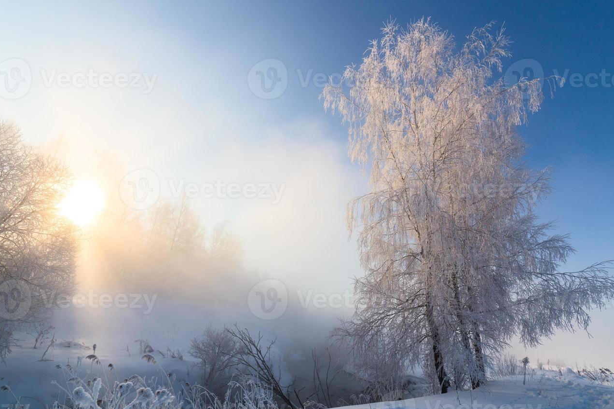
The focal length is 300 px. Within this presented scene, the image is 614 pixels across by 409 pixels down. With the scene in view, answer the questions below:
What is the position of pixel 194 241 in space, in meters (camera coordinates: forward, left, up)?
(34.65, 13.22, -4.31)

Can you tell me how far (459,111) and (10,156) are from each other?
44.9 feet

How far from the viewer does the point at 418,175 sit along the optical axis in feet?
21.4

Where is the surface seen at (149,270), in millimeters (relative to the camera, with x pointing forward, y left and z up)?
(29161, 15546, -6550)

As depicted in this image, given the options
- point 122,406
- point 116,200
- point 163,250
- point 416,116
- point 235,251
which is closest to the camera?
point 122,406

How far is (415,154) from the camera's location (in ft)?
23.0

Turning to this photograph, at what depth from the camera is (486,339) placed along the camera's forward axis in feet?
19.3

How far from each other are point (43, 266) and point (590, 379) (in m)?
17.1

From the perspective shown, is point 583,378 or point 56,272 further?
point 56,272

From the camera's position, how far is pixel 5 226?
948cm

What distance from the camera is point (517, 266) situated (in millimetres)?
6401

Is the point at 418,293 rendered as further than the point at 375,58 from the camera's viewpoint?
No

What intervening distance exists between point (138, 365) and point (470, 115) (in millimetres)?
14575

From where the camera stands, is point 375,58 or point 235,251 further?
point 235,251

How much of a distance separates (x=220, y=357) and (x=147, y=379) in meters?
3.37

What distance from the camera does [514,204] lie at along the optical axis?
703 centimetres

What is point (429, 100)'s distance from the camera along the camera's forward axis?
24.7 ft

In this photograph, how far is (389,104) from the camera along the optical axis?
785 centimetres

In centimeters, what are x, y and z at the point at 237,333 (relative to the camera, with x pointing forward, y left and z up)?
(2109, 494, -917)

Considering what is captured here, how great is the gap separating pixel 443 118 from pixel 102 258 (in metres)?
29.0

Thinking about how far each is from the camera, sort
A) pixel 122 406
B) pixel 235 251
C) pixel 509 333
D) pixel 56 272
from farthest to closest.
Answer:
pixel 235 251 → pixel 56 272 → pixel 509 333 → pixel 122 406

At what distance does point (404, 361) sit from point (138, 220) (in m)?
27.7

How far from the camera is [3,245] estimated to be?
9727mm
